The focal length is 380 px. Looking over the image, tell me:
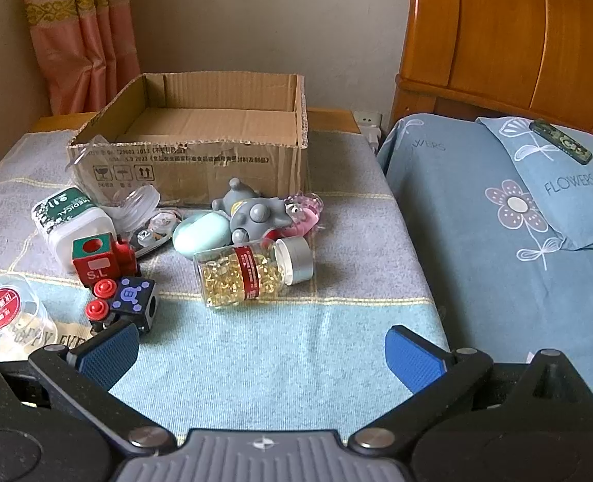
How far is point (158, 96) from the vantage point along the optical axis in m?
0.545

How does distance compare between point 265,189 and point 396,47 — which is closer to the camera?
point 265,189

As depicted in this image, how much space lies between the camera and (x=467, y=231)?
581mm

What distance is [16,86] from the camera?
64.4 cm

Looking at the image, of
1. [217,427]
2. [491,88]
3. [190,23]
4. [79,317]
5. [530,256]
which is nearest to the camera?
[217,427]

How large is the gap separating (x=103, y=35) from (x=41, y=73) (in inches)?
7.80

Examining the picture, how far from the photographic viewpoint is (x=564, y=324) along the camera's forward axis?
1.468ft

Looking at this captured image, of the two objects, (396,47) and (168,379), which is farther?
(396,47)

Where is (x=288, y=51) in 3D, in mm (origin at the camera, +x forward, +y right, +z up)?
(981, -15, 529)

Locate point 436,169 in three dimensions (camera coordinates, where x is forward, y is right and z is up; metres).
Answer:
(0.702, 0.272, 0.137)

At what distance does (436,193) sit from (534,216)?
20.4 centimetres

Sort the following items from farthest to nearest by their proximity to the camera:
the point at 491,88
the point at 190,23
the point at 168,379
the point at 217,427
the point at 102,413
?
the point at 190,23 > the point at 491,88 > the point at 168,379 > the point at 217,427 > the point at 102,413

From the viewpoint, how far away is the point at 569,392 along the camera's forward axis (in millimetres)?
68

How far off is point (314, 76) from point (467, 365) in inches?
42.29

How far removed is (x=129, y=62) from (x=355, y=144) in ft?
2.110

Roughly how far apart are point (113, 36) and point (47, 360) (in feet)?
3.000

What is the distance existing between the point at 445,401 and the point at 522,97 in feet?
3.340

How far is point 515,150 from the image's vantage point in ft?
2.355

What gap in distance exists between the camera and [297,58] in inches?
39.22

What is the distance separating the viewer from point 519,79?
2.605 feet

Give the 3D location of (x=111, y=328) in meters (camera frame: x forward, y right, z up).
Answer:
(0.111, -0.059, -0.029)

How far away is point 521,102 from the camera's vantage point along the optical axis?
82.7cm

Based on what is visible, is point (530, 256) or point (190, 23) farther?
point (190, 23)
